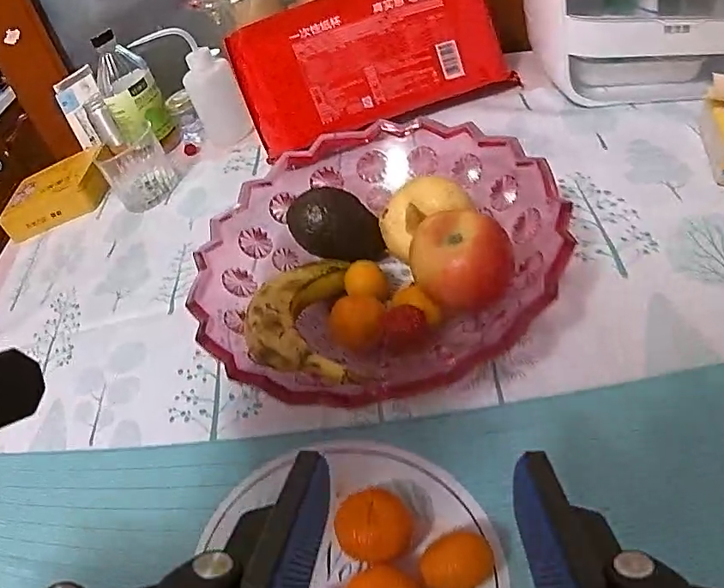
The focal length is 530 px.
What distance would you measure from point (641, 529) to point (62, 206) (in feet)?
2.44

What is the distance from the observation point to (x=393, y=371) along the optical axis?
31.9cm

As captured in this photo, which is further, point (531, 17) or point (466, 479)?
point (531, 17)

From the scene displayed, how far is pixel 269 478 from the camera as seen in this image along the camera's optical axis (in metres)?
0.34

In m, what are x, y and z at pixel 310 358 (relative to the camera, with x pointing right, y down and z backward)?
(-0.031, 0.039, -0.315)

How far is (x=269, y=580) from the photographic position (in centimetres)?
7.6

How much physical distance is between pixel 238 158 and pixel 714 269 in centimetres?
52.7

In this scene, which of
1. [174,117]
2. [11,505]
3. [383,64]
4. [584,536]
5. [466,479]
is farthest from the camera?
[174,117]

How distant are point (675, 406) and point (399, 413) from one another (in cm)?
18.6

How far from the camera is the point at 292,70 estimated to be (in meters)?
0.51

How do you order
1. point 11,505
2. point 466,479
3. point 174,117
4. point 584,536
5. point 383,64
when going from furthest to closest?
point 174,117 > point 383,64 > point 11,505 > point 466,479 > point 584,536

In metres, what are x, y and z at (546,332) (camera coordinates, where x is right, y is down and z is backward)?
(0.130, 0.026, -0.353)

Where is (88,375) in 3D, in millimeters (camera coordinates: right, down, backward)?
(-263, 73, -448)

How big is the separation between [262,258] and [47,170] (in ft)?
1.69

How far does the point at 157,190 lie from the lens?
0.59 m

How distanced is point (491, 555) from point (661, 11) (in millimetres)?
512

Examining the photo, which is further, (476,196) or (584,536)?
(476,196)

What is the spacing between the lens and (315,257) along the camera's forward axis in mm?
442

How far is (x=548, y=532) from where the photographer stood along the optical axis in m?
0.09

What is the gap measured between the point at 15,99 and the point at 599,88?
185.7 cm

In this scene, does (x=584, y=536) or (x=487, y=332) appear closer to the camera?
(x=584, y=536)

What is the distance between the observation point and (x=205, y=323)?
13.66 inches

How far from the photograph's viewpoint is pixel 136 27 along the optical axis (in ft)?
2.13
